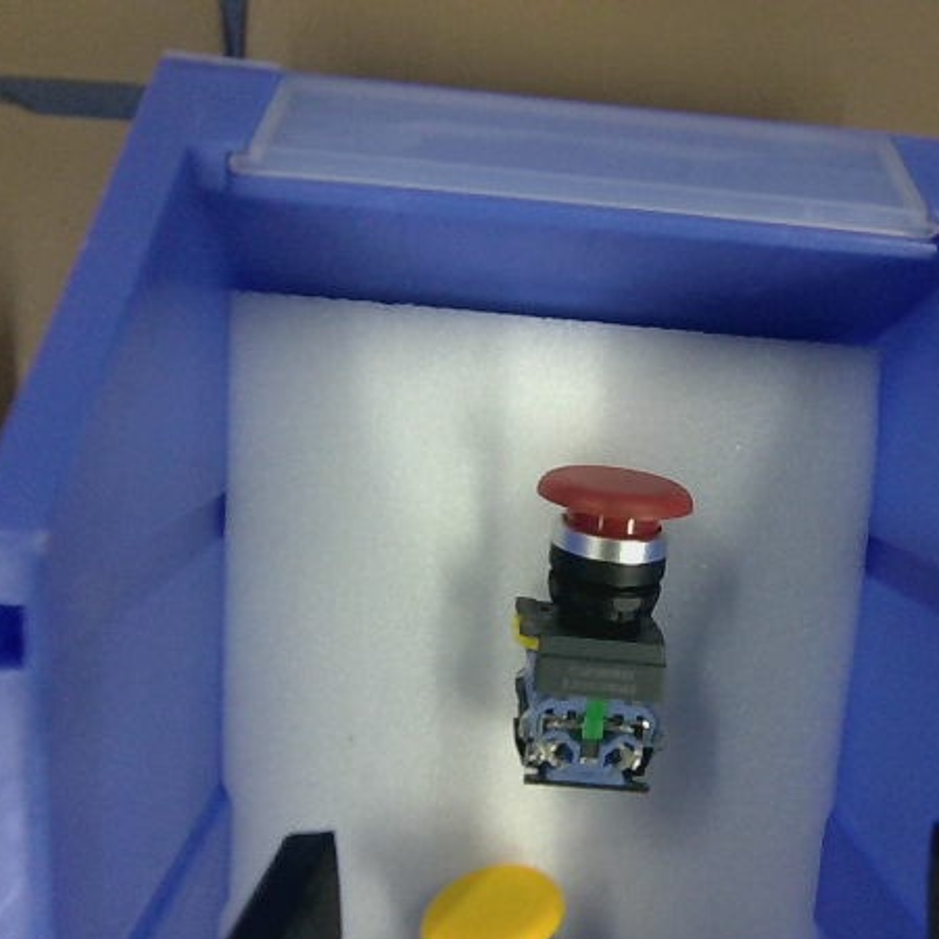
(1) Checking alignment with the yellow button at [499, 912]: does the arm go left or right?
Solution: Left
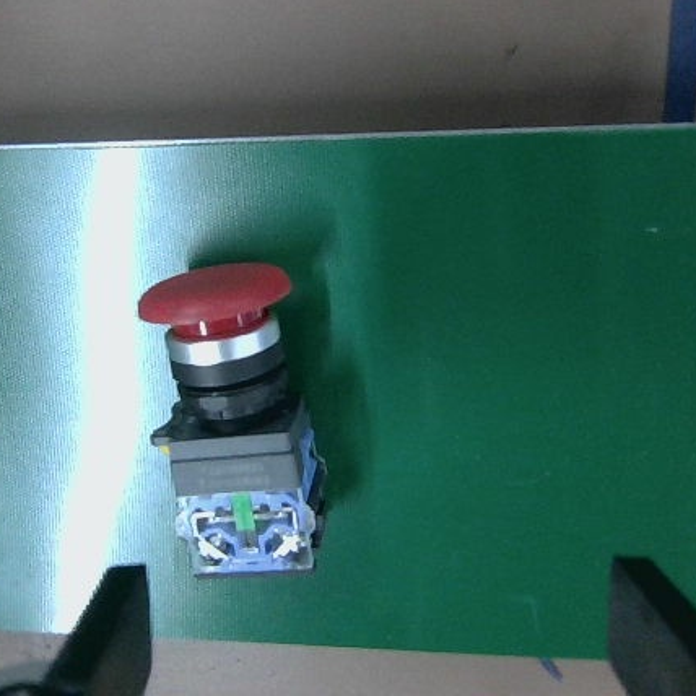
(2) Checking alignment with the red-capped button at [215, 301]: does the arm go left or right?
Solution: Left
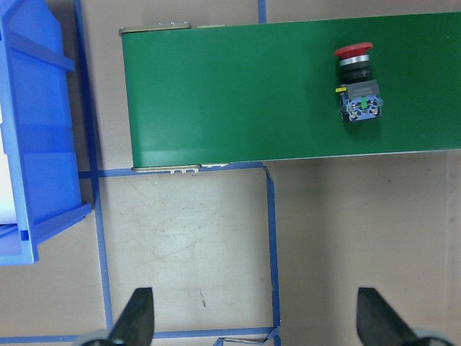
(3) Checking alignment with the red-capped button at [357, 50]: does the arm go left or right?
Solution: Right
